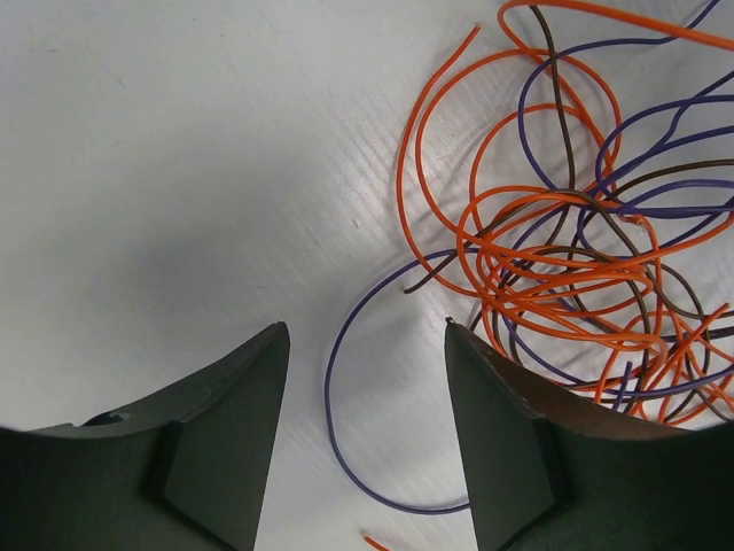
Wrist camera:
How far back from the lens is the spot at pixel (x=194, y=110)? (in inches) 5.7 in
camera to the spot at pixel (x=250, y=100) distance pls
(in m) 0.147 m
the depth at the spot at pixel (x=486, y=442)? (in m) 0.098 m
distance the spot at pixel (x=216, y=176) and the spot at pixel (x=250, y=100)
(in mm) 27 mm
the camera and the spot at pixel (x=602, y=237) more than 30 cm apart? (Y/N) N
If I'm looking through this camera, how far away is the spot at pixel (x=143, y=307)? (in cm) 15.6 cm
